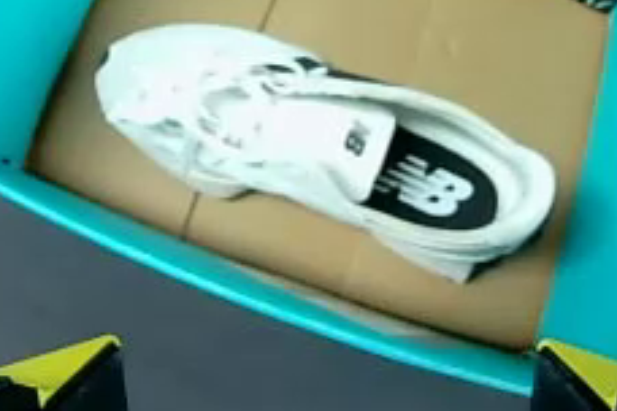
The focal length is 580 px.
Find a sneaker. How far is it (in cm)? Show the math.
Pixel: (234, 112)
Opposite edges: (301, 203), (348, 73)
Size in the image = √((348 - 301)² + (203 - 73)²) = 138 px
True size ≈ 7.3 cm
Depth = focal length · true size / size in the image = 580 · 7.3 / 138 = 30.7 cm
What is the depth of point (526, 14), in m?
0.408
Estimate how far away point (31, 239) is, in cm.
38.7
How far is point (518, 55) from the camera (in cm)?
40.2
